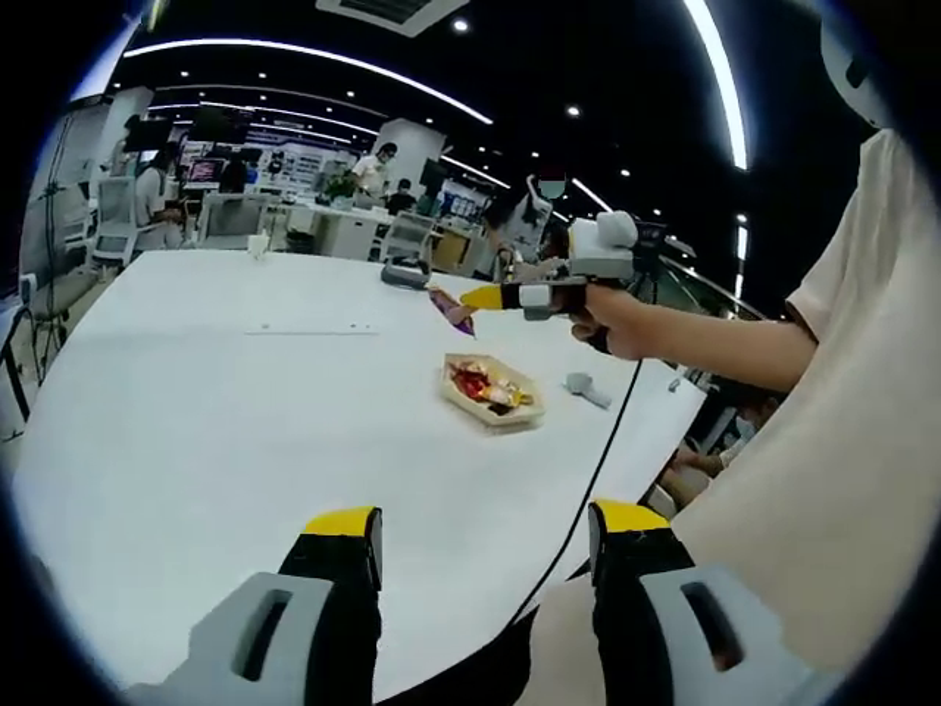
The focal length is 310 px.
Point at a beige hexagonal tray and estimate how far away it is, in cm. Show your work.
Pixel: (527, 412)
Edge pixels: (444, 363), (538, 419)
Apparent size = √((538 − 444)² + (419 − 363)²) = 109 px
Actual size ≈ 20.7 cm
Depth = focal length × actual size ÷ apparent size = 310 × 20.7 ÷ 109 = 58.9 cm
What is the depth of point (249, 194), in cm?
125.3
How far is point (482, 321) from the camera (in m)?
0.975
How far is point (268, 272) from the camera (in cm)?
70.8
